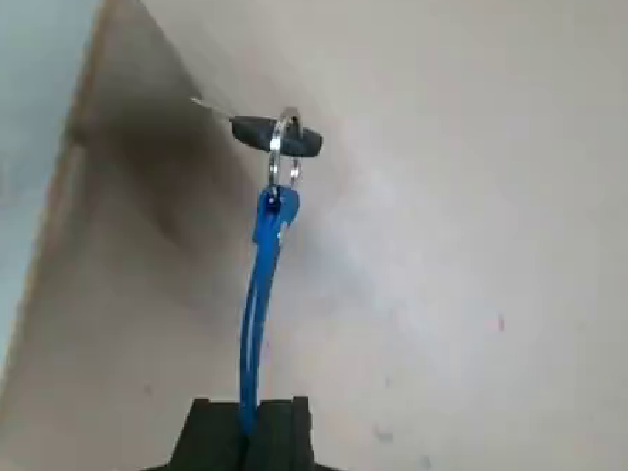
Quick one: depth of the spot at (195, 112) (m)? Roughly is fine. Answer: 0.31 m
i need the depth for the spot at (130, 133)
I need it in m. Roughly is fine. Answer: 0.31 m
What's the distance to the spot at (118, 317) from the camera position (m)? Roughly is fine. Answer: 0.32 m
What depth would a depth sensor at the camera report for the spot at (528, 270) (m)? Roughly is fine. Answer: 0.33 m
camera to the spot at (518, 81) distance pls
I need it in m. Roughly is fine. Answer: 0.32 m
The spot at (72, 333) is how far from the camera (m)? Roughly is fine. Answer: 0.32 m
Determine whether the spot at (617, 457) is located at a distance greater than 0.7 m from the camera. Write 1 for yes and 0 for no. Answer: 0
